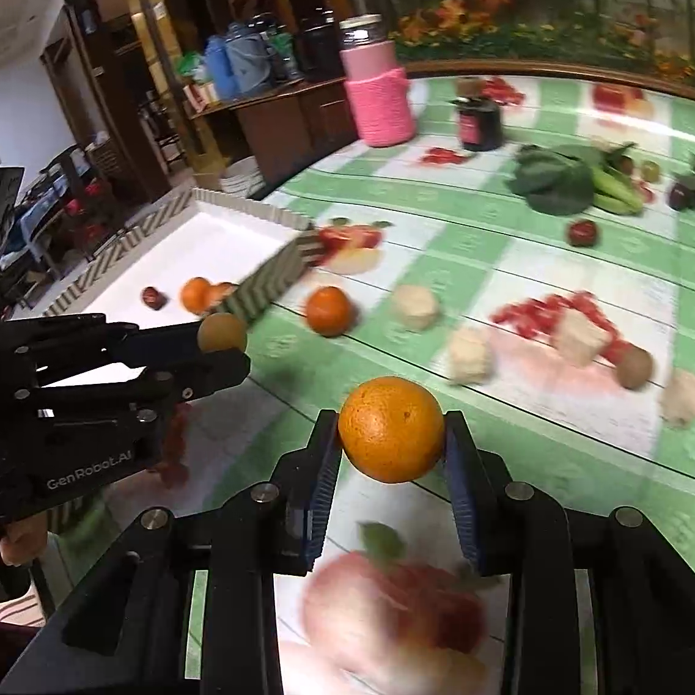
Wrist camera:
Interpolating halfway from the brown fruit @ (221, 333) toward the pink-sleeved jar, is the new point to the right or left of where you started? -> right
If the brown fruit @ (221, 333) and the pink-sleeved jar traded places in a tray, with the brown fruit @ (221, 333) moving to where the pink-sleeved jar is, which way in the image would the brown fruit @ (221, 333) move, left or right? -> right
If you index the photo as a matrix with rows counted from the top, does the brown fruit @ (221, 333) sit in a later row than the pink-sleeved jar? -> yes
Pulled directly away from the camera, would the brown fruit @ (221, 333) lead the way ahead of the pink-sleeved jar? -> no
